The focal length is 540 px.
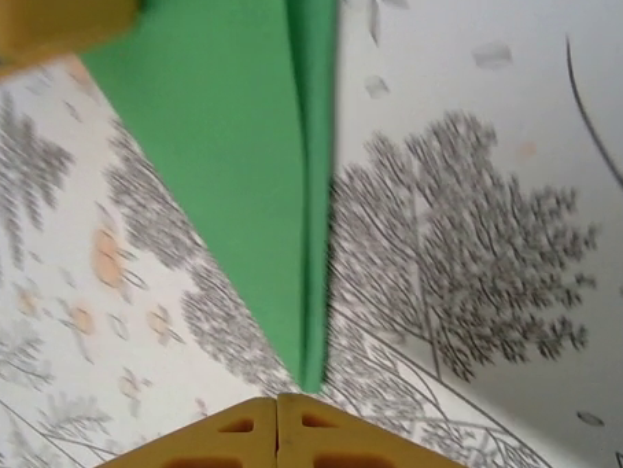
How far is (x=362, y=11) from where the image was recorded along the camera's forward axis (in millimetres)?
103

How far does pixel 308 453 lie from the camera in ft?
0.24

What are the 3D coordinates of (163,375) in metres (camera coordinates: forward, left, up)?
(0.153, 0.042, -0.041)

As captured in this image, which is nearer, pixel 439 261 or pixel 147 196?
pixel 439 261

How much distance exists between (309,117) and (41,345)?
13.6 centimetres

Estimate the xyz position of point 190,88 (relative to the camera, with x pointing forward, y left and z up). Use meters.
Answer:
(0.126, 0.029, 0.034)

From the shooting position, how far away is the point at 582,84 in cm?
8.8

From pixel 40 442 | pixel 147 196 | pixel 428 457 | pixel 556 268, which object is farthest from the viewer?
pixel 40 442

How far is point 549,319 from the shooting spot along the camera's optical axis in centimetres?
9.7

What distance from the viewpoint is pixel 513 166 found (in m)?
0.10

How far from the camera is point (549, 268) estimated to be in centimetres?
9.5

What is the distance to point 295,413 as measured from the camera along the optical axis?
0.273 feet

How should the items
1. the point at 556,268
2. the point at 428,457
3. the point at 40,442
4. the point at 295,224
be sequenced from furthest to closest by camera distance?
the point at 40,442 > the point at 295,224 > the point at 556,268 > the point at 428,457

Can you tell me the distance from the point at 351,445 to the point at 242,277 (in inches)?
2.48

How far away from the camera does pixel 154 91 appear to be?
13.2 cm

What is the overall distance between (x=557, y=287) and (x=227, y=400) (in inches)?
3.40

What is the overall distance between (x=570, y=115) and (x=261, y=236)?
66 mm

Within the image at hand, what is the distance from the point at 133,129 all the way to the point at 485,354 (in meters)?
0.10

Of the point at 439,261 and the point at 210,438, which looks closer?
the point at 210,438

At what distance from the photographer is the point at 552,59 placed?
0.09 metres

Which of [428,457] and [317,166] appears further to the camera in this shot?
[317,166]

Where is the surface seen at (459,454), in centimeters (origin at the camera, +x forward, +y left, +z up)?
(11.0, -2.9, -4.4)

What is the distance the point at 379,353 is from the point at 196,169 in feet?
0.20
